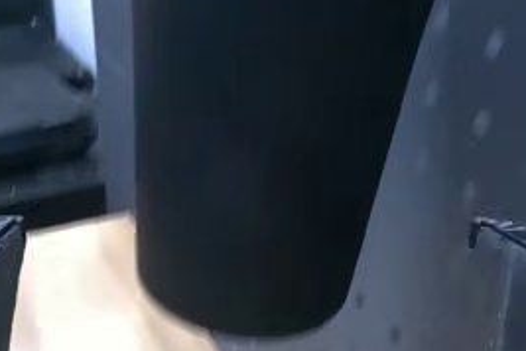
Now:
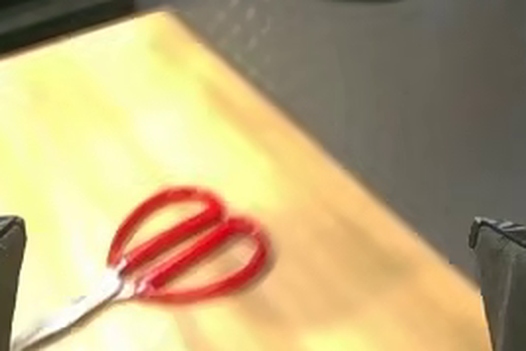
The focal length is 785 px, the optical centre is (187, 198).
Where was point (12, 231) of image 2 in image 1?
on the gripper
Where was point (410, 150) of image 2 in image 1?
out of view
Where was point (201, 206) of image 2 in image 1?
out of view
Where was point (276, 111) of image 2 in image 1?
out of view
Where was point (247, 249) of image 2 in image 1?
out of view
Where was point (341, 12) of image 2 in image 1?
hidden
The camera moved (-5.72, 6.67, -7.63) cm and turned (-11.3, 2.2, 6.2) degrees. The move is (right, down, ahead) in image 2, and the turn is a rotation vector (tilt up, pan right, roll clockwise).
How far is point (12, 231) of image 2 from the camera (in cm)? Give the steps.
Match in image 1: it moves with the camera, so can't triangulate
Depth by eye ≈ 12.2 cm
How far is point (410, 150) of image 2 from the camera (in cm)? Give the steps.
Match in image 1: out of view, so can't triangulate
Depth by eye ≈ 44.0 cm
